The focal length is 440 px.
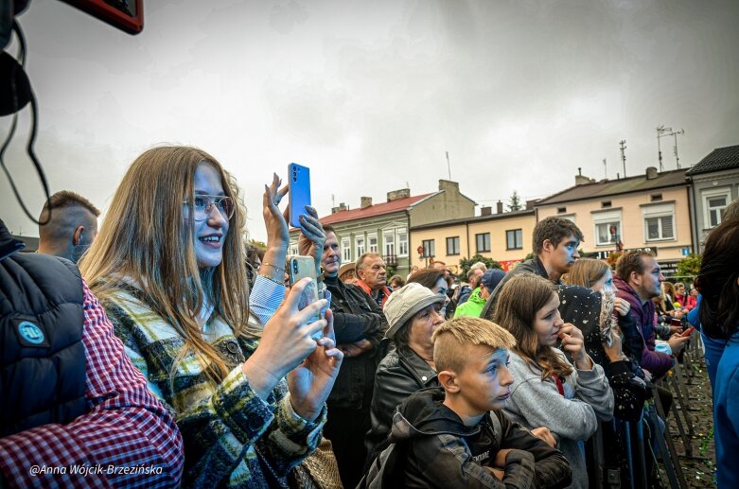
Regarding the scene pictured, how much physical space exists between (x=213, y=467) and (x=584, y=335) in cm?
295

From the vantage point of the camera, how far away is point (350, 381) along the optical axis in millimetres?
3828

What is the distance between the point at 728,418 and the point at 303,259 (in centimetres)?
233

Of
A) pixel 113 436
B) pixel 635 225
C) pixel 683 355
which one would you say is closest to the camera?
pixel 113 436

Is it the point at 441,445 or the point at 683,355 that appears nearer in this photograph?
the point at 441,445

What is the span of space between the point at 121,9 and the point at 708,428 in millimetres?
8320

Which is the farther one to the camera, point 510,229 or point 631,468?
point 510,229

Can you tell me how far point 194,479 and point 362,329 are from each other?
273cm

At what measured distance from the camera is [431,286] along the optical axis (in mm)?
4992

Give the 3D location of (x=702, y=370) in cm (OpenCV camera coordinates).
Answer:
(853, 322, 1128)

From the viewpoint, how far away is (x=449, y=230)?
141ft

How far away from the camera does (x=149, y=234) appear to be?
1515mm

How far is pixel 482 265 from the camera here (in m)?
9.73

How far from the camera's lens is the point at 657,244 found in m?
32.4

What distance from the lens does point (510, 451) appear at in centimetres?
224

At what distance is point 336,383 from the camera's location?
380 cm

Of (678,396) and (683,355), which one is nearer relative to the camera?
(678,396)

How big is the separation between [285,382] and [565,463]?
1529 mm

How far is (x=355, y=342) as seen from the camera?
3.97 meters

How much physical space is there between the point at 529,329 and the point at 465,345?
0.90 metres

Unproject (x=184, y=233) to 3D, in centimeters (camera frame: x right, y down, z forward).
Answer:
(-66, -4, 156)

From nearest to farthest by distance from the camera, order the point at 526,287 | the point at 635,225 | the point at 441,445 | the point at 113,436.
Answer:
the point at 113,436 < the point at 441,445 < the point at 526,287 < the point at 635,225

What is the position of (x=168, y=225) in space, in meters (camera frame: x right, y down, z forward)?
(-0.71, -0.07, 1.55)
